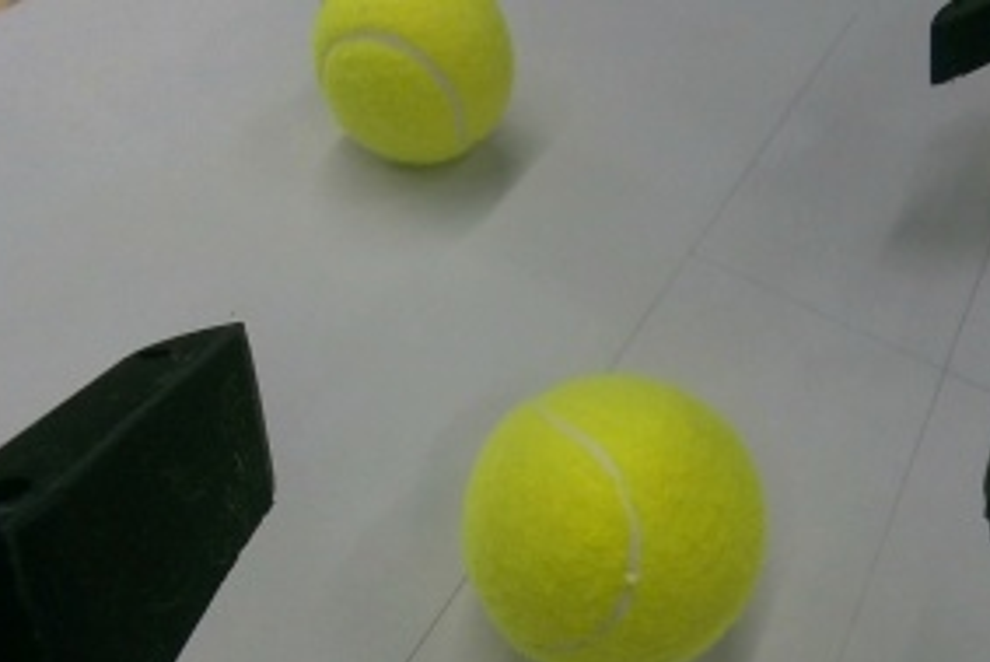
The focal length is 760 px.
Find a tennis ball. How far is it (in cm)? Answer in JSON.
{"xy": [613, 513], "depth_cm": 14.0}
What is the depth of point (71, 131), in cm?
27.3
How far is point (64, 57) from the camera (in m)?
0.296
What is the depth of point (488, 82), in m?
0.245
